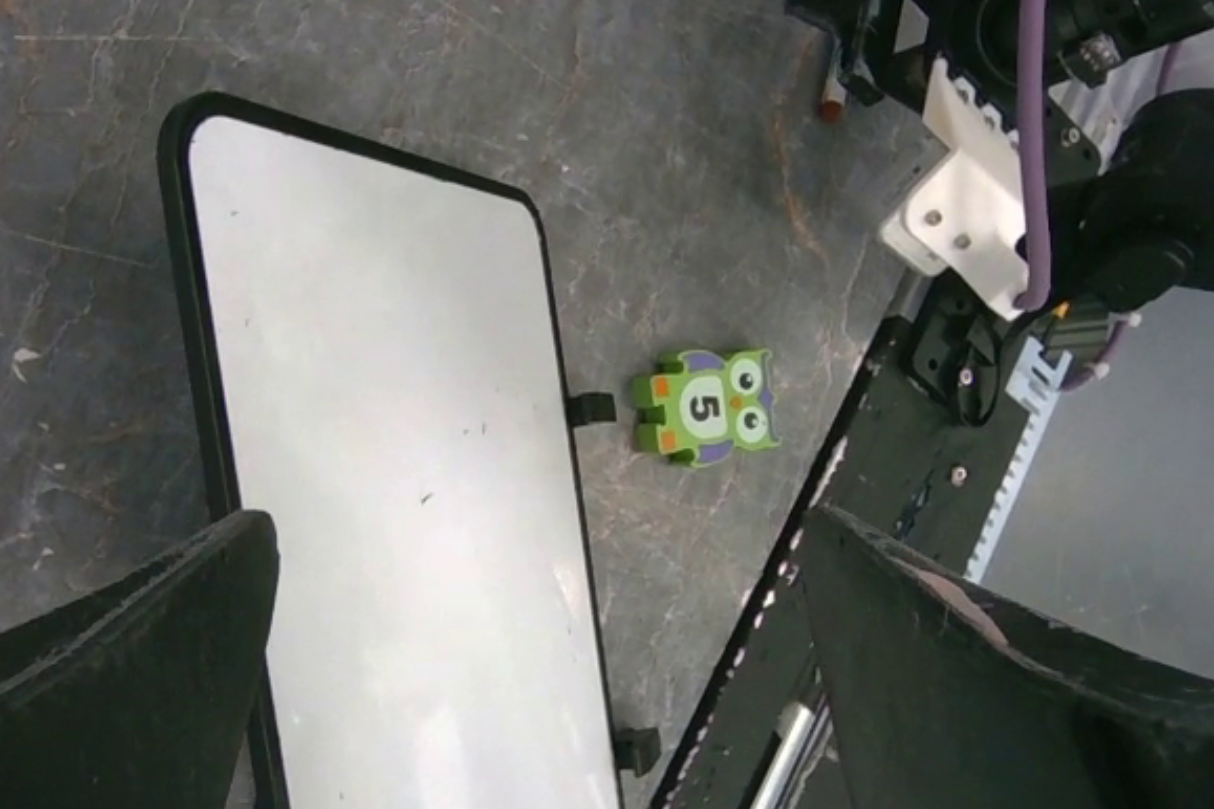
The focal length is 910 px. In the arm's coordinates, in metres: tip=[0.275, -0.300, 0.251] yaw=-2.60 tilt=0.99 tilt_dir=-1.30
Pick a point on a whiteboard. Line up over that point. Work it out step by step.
Whiteboard: pixel (374, 286)
Spot straight below the gripper: (388, 501)
Gap right in the image ≈ -0.002 m
Gap up in the image ≈ 0.062 m
Image right, in the arm's axes = (cos(yaw), sin(yaw)) = (cos(-2.60), sin(-2.60)) = (-0.857, -0.516)
Image up, in the arm's axes = (-sin(yaw), cos(yaw)) = (0.516, -0.857)
Move = gap right × image right + gap up × image up = -0.002 × (-0.857, -0.516) + 0.062 × (0.516, -0.857) = (0.034, -0.052) m
Target = tip + move = (0.275, -0.300) + (0.034, -0.052) = (0.309, -0.352) m
Length of the move = √(0.034² + (-0.052)²) = 0.062 m
Lined up before moving (within 0.02 m)? 0.062 ≥ 0.02, so no
